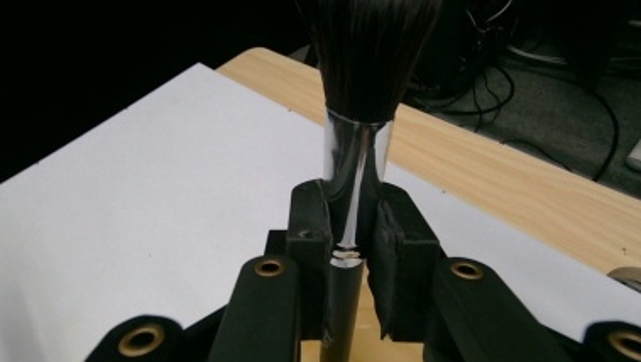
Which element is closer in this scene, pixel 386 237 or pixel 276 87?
pixel 386 237

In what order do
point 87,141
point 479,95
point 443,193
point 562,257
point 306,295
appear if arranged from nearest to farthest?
1. point 306,295
2. point 562,257
3. point 443,193
4. point 87,141
5. point 479,95

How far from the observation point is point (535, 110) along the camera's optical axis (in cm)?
132.5

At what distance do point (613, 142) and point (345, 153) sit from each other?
4.664 ft

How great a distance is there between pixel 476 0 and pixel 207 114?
1.214 meters

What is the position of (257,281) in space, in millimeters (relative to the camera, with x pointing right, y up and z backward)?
(-11, -18, -65)

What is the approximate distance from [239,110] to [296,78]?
10.6cm

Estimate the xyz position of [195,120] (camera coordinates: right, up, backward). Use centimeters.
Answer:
(-15.2, 7.3, -44.1)

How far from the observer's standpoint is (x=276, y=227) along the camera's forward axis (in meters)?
0.319

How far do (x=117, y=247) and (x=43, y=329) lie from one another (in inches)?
3.26

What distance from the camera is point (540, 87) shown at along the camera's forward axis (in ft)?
4.570

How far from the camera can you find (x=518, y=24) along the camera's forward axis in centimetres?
146.3

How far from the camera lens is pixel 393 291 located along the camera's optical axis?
77 millimetres

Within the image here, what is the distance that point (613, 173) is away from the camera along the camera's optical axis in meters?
1.106

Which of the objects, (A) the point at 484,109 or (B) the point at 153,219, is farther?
(A) the point at 484,109

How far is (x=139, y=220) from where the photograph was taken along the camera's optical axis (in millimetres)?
352

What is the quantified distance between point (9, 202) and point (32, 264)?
11.4 cm

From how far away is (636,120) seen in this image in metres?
1.210

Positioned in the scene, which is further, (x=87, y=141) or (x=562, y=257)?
(x=87, y=141)

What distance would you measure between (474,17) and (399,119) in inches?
44.77

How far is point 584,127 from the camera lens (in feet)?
4.044

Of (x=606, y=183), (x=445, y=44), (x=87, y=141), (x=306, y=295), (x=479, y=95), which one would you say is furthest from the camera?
(x=479, y=95)

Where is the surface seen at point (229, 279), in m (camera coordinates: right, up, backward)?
(-0.074, -0.080, -0.293)
